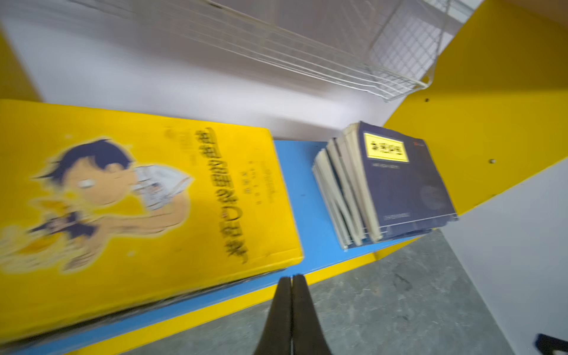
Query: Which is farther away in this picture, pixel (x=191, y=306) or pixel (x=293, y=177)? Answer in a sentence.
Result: Of pixel (x=191, y=306) and pixel (x=293, y=177), the more distant from the viewpoint is pixel (x=293, y=177).
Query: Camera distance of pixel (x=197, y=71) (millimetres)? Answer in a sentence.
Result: Pixel (x=197, y=71) sits 371mm from the camera.
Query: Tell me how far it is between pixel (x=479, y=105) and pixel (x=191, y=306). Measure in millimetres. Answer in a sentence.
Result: Pixel (x=191, y=306) lies at a distance from pixel (x=479, y=105) of about 415mm.
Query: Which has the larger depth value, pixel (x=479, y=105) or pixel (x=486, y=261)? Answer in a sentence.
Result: Of pixel (x=479, y=105) and pixel (x=486, y=261), the one sitting further away is pixel (x=486, y=261).
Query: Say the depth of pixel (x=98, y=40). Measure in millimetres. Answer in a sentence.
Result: Pixel (x=98, y=40) appears at a camera distance of 312mm.
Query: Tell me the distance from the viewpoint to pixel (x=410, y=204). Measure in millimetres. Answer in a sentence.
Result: The camera sees pixel (x=410, y=204) at a depth of 261mm.
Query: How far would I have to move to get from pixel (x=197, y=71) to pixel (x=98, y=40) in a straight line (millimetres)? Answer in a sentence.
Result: Pixel (x=197, y=71) and pixel (x=98, y=40) sit about 143mm from each other.
